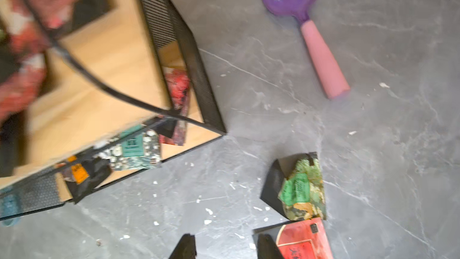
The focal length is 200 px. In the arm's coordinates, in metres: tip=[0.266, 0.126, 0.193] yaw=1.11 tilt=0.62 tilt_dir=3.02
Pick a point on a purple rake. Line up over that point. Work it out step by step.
Purple rake: pixel (295, 1)
Where the gripper would land: (255, 186)
Gap right in the image ~ 0.059 m
Gap up in the image ~ 0.236 m
Image right, in the arm's axes = (cos(yaw), sin(yaw)) = (cos(1.11), sin(1.11)) = (0.445, 0.896)
Image up, in the arm's axes = (-sin(yaw), cos(yaw)) = (-0.896, 0.445)
Move = gap right * image right + gap up * image up = 0.059 * (0.445, 0.896) + 0.236 * (-0.896, 0.445) = (-0.185, 0.158) m
Target = tip + move = (0.266, 0.126) + (-0.185, 0.158) = (0.081, 0.284) m
Distance to move = sqrt((-0.185)**2 + 0.158**2) = 0.243 m
Lined up before moving (within 0.02 m)? 0.243 >= 0.02, so no
